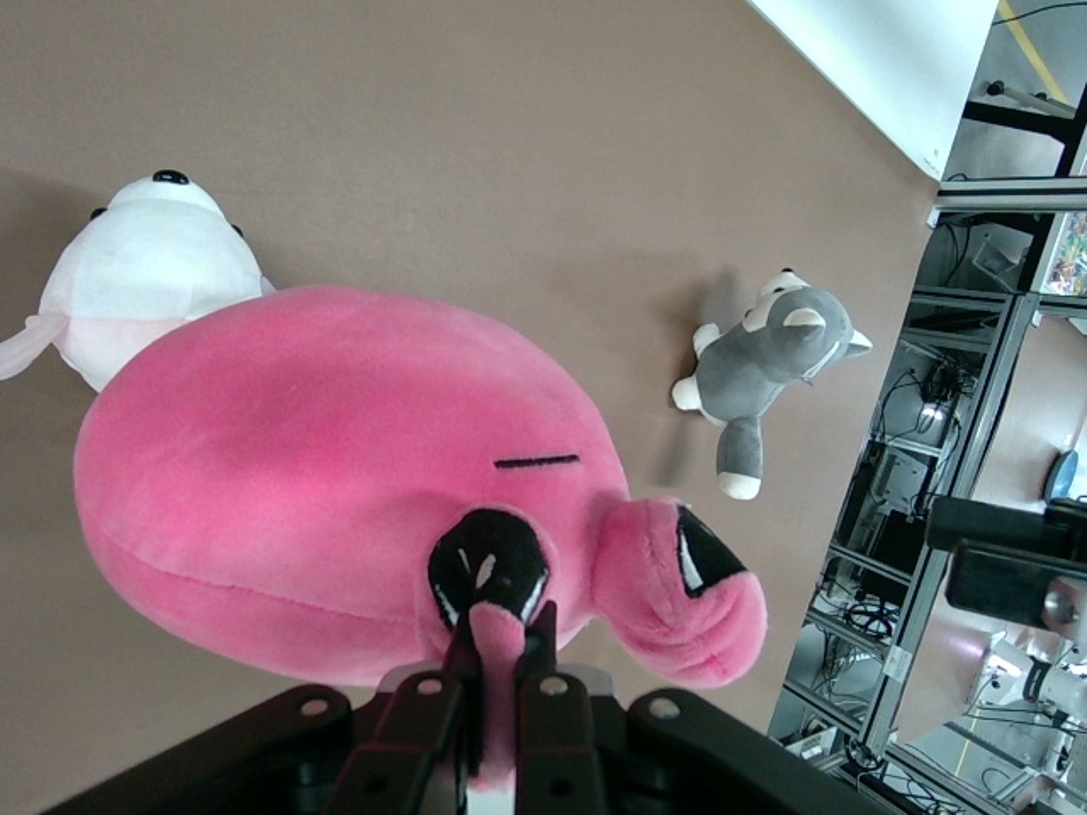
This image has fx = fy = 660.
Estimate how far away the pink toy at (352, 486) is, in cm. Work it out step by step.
Physical size ≈ 14.6 cm
Edges: (75, 485), (627, 488)
Apparent size = √((627 - 75)² + (488 - 485)²) = 552 px
Depth = focal length × physical size / apparent size = 660 × 14.6 / 552 = 17.5 cm
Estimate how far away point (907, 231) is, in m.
1.07
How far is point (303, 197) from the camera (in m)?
0.49
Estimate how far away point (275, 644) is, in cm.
16.5
